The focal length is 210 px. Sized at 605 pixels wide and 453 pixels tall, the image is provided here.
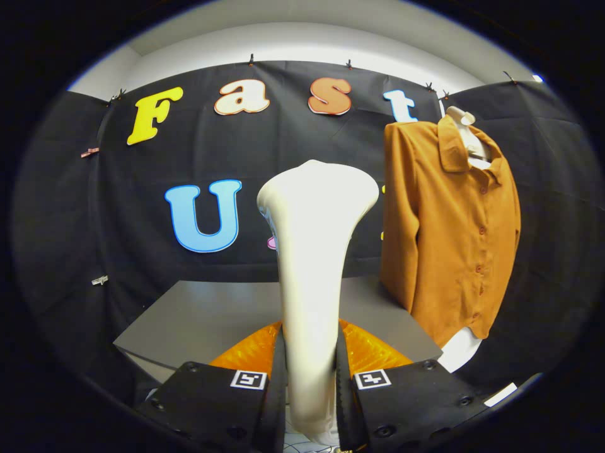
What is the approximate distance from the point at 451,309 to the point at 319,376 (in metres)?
0.40

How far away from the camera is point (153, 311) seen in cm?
31.3

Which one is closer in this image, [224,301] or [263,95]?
[224,301]

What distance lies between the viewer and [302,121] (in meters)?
0.77

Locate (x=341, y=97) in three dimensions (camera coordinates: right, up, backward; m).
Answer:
(0.175, 0.702, -0.780)

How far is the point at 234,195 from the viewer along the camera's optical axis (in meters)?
0.77

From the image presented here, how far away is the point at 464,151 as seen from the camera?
27.5 centimetres

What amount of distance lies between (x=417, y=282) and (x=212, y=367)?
36.1 cm

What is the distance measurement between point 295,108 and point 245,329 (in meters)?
0.91

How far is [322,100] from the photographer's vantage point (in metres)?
0.77

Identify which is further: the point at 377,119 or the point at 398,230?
the point at 377,119

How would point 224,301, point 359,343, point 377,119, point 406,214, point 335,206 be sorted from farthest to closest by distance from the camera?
point 377,119 > point 224,301 > point 406,214 > point 335,206 > point 359,343

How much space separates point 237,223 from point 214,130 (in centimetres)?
45.1

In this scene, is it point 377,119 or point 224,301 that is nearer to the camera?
point 224,301

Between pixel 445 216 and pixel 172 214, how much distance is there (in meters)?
0.89

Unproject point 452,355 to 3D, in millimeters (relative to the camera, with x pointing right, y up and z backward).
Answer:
(337, -335, -278)

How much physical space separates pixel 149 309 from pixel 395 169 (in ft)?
1.92

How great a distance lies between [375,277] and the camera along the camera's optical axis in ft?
1.54

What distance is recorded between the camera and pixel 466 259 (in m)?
0.32

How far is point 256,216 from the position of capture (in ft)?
2.61

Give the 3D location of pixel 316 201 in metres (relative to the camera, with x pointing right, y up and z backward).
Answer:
(0.008, 0.018, -0.129)

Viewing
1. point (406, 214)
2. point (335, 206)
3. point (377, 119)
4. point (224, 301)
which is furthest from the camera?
point (377, 119)

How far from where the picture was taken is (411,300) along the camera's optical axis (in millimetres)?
320
